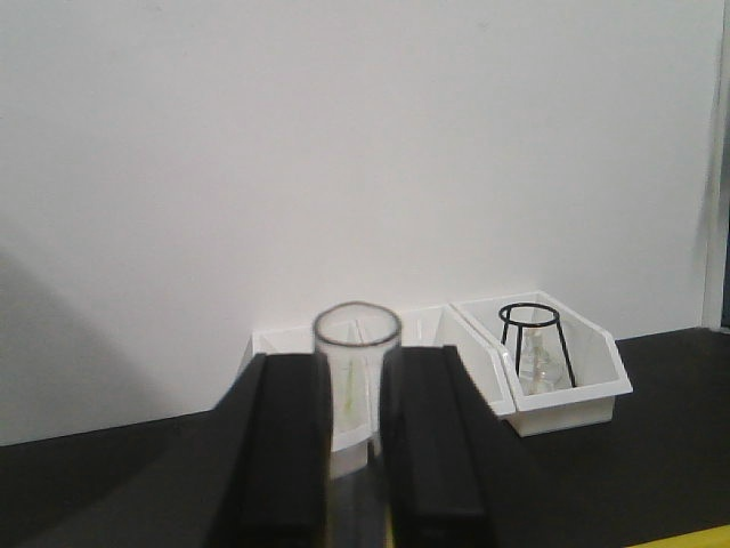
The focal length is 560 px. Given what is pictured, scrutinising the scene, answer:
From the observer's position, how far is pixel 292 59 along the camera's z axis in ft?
2.498

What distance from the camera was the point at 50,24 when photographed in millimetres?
696

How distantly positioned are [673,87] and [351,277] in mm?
581

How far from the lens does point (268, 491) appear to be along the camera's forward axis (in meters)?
0.078

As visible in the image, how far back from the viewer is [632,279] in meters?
0.953

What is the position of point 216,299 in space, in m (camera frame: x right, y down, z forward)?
(-0.200, 0.073, 0.823)

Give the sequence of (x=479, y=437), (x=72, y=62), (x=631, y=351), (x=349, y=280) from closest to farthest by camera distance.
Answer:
(x=479, y=437)
(x=72, y=62)
(x=349, y=280)
(x=631, y=351)

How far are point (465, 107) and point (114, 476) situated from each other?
689 mm

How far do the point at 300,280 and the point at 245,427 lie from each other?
758 mm

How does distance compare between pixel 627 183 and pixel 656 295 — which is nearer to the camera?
pixel 627 183

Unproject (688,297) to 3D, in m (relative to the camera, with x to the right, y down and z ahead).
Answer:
(0.581, 0.082, 0.984)

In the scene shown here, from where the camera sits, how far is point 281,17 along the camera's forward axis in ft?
2.445

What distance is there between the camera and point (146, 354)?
0.822 meters

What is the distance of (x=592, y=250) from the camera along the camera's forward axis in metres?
0.926

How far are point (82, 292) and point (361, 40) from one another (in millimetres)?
517

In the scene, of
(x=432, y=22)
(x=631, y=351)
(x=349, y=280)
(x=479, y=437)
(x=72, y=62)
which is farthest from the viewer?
(x=631, y=351)

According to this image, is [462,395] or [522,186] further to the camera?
[522,186]

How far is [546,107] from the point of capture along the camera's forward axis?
84.9 cm

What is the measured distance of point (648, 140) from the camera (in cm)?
89.6

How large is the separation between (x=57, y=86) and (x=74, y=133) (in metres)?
0.059

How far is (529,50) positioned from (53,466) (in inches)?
34.45

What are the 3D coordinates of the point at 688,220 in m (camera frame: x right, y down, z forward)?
(0.559, -0.049, 0.946)

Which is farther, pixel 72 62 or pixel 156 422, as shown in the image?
pixel 156 422
